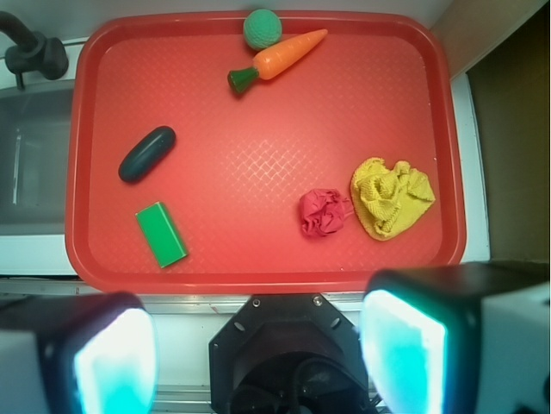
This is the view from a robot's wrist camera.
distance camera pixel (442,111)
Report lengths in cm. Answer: The range from the camera to pixel (442,111) is 29.8 centimeters.
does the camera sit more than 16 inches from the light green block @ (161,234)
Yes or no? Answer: No
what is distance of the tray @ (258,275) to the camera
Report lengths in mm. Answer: In camera coordinates, the tray @ (258,275) has a depth of 290 millimeters.
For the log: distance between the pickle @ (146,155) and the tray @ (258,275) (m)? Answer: In the real scene, the pickle @ (146,155) and the tray @ (258,275) are separated by 0.169 meters, point to point.
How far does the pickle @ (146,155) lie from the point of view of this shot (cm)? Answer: The pickle @ (146,155) has a depth from the camera of 29.1 centimeters.
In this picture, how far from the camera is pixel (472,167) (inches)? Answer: The depth of pixel (472,167) is 12.4 inches.
